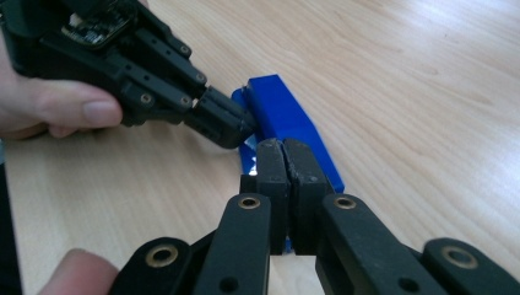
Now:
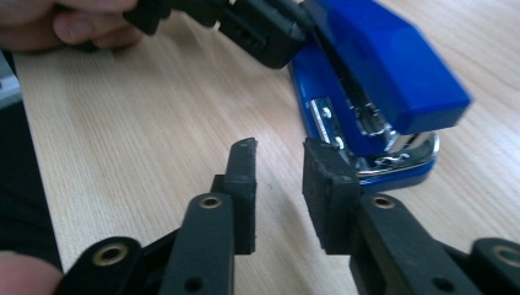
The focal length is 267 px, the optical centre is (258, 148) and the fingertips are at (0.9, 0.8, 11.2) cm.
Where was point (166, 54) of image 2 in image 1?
[138, 136]
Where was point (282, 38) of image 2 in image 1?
[233, 131]
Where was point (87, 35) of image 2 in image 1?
[75, 128]
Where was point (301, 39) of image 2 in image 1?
[248, 131]
